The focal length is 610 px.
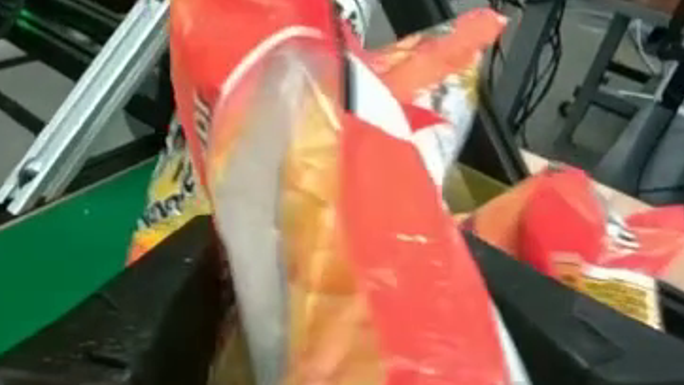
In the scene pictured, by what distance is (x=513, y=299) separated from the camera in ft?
0.261

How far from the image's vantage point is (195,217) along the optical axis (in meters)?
0.102

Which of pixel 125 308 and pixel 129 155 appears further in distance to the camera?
pixel 129 155

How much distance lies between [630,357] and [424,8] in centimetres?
21.3

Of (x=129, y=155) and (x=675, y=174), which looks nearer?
(x=129, y=155)

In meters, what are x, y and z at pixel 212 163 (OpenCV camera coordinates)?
(-0.018, -0.004, 0.085)

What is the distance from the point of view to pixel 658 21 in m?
1.122

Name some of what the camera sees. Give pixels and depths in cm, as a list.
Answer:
- orange packet (333, 167): 7.4 cm

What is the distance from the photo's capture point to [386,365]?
65 millimetres

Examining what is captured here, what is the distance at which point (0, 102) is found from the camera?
197.1cm

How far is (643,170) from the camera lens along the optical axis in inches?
66.42

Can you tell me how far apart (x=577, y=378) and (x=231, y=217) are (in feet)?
0.144

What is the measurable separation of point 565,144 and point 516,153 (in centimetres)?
206.4

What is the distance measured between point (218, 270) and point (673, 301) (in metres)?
0.271

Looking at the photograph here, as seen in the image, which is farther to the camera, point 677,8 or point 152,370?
point 677,8

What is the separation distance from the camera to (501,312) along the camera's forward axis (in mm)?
79

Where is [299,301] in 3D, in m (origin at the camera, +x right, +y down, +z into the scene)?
(-0.005, 0.012, 0.072)

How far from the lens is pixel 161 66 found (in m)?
0.329
